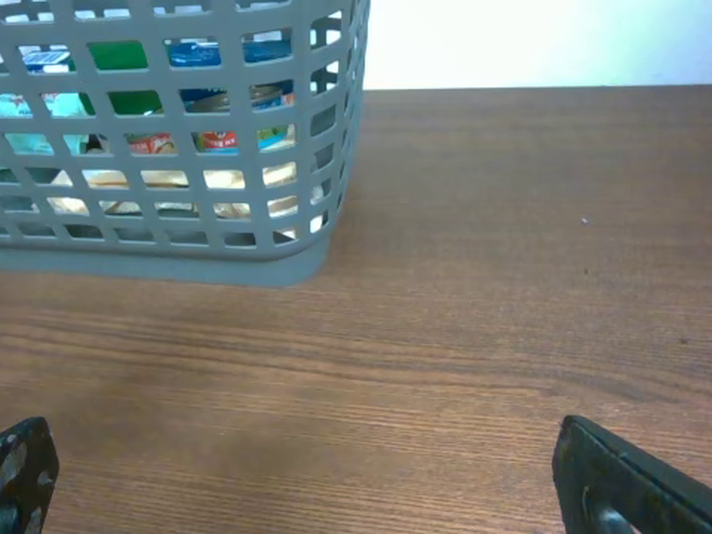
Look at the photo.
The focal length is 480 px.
point (702, 66) depth estimate ... 557 mm
point (383, 451) depth ... 245 mm
point (163, 162)/point (356, 355) farther from lens ... Point (356, 355)
distance camera to point (205, 245) ... 300 mm
further back: point (472, 178) or point (267, 266) ... Point (472, 178)
point (356, 355) to point (267, 266) straight line ... 85 mm
